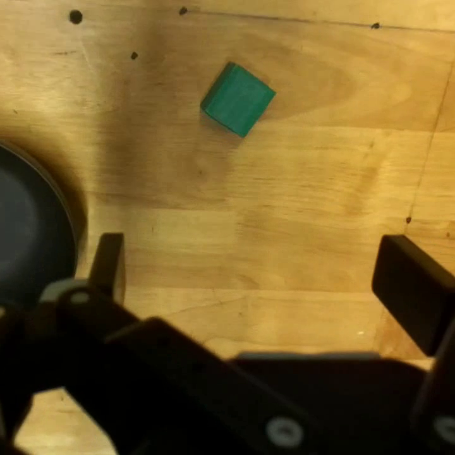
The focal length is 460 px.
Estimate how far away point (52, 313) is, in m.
0.113
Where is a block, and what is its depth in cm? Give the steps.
Location: (238, 98)
Opposite edges: (220, 123), (253, 75)
Size in pixels = √((253 - 220)² + (123 - 75)²) = 58 px
Real size ≈ 4.1 cm
Depth = focal length × real size / size in pixels = 460 × 4.1 / 58 = 32.5 cm
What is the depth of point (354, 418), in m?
0.079
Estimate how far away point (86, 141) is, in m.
0.370
